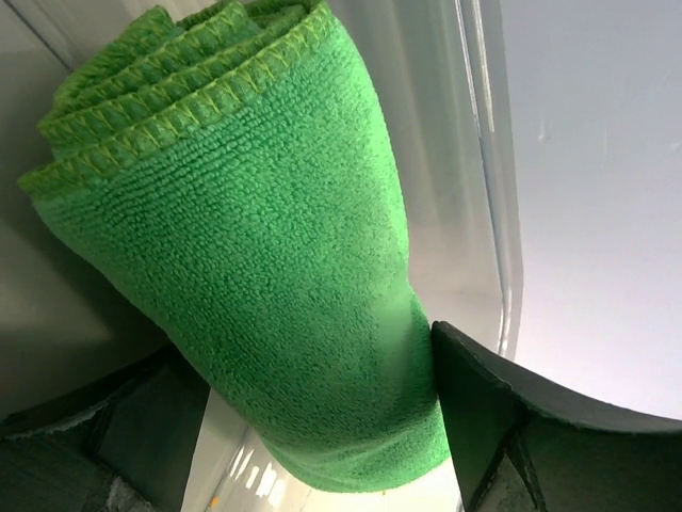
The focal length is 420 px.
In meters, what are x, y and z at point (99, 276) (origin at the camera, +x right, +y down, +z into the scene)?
(-0.069, 0.005, 0.115)

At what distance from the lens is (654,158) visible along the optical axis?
0.495 feet

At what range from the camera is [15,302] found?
99 millimetres

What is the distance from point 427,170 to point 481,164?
0.075 feet

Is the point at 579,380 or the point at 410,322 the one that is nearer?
the point at 410,322

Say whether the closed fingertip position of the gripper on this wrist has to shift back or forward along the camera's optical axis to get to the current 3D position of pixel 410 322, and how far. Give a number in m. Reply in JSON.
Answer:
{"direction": "back", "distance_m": 0.033}

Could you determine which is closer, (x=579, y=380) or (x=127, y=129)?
(x=127, y=129)

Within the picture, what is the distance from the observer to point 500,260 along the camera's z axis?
0.218m

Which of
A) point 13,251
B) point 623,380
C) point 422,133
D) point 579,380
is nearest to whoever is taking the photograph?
point 13,251

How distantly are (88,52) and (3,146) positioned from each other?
32 mm

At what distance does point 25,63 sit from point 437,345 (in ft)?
0.439

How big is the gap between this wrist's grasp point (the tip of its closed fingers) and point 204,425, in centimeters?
6.0

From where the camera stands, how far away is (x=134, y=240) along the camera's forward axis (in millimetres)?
74

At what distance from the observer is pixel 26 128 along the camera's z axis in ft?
0.314

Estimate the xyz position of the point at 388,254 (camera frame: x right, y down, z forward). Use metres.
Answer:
(0.010, -0.001, 0.100)

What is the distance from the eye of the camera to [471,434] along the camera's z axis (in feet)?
0.339

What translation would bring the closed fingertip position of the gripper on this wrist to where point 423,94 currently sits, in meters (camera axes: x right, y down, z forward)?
(0.037, -0.088, 0.011)

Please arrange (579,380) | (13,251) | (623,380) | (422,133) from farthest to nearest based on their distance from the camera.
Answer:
1. (579,380)
2. (623,380)
3. (422,133)
4. (13,251)

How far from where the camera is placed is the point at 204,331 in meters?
0.087

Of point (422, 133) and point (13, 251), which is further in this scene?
point (422, 133)

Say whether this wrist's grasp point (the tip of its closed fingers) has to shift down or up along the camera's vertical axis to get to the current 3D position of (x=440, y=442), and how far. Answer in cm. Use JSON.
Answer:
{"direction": "down", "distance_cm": 3.8}

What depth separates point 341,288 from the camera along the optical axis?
93 mm

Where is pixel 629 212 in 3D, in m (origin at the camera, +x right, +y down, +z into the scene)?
(0.119, -0.020, 0.174)

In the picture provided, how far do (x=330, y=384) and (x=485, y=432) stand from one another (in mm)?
37

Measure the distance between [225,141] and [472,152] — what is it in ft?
0.429

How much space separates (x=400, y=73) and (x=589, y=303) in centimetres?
16.8

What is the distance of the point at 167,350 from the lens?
0.370 ft
